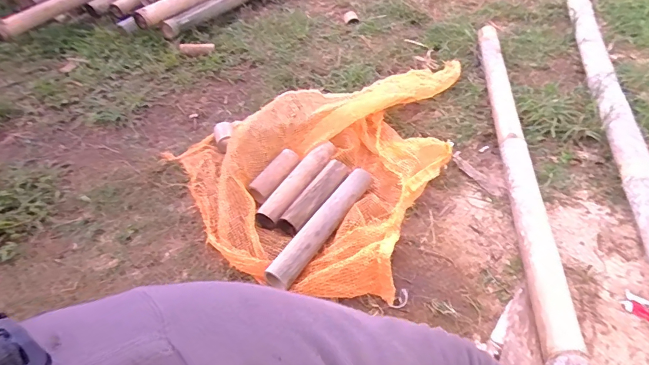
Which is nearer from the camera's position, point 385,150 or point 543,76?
point 385,150

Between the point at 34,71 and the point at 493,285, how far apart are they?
78.88 inches

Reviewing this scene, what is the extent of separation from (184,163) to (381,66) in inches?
33.16

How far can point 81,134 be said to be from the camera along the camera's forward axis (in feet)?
4.628

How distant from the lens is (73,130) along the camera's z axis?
1.427 meters

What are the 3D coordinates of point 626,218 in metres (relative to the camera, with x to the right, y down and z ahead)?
(0.768, 0.091, 1.010)

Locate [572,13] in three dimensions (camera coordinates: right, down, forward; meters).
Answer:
(1.023, -0.695, 1.611)

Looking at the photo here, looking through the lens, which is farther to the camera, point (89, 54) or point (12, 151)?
point (89, 54)

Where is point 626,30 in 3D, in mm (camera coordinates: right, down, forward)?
(1240, -622, 1599)

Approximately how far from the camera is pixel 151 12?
1763 mm

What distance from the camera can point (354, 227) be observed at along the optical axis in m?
0.925

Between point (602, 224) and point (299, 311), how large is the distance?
41.91 inches

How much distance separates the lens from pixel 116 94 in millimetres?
1612

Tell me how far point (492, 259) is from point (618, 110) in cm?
61.4

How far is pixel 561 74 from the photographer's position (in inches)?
55.81

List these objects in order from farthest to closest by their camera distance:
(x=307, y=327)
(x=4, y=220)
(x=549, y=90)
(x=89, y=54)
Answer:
(x=89, y=54) → (x=549, y=90) → (x=4, y=220) → (x=307, y=327)

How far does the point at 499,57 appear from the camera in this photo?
1.457 metres

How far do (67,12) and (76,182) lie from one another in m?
1.350

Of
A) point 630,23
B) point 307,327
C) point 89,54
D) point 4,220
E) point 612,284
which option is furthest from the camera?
point 89,54

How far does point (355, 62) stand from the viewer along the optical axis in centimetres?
164.4

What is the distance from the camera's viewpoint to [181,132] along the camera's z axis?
138.0 centimetres

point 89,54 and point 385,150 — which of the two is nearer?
point 385,150

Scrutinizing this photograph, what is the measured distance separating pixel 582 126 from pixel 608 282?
1.746ft
